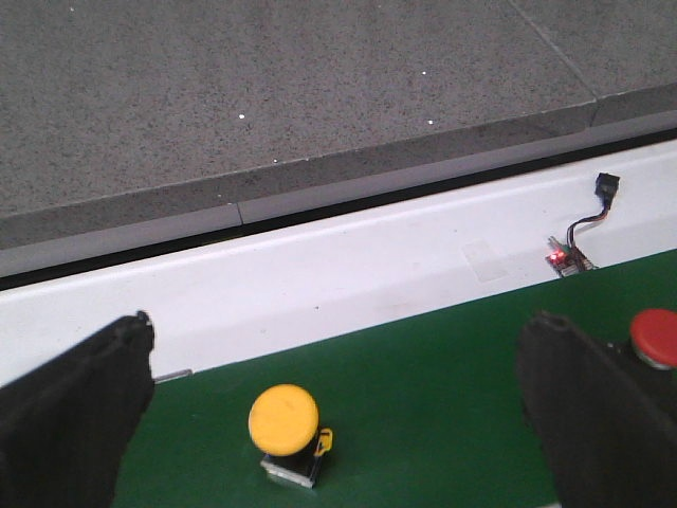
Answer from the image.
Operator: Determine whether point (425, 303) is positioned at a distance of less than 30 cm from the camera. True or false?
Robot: False.
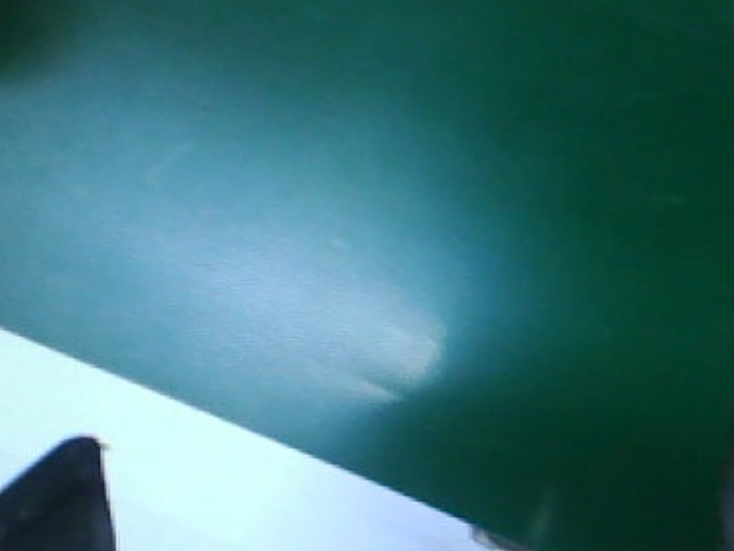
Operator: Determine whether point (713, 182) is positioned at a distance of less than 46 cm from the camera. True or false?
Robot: True.
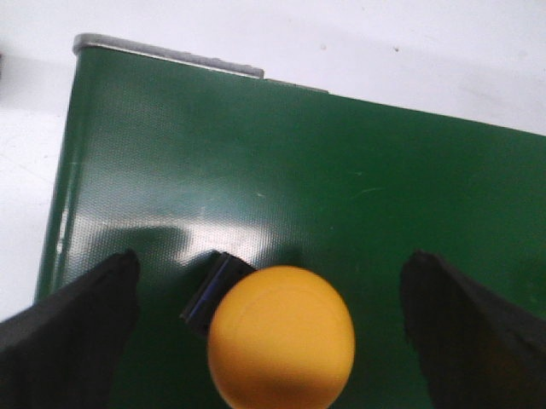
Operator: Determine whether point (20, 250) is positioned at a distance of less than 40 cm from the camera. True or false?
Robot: True.
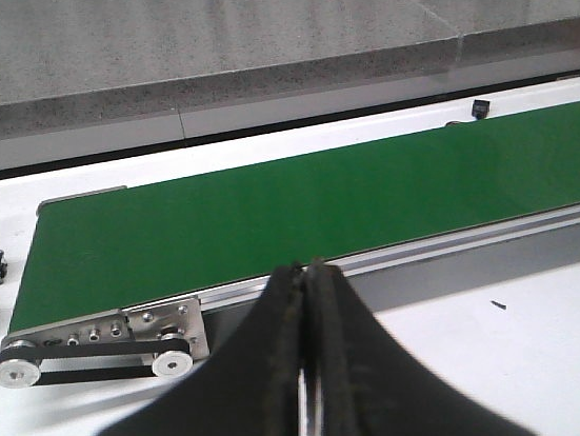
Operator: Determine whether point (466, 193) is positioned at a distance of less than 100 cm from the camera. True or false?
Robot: True.
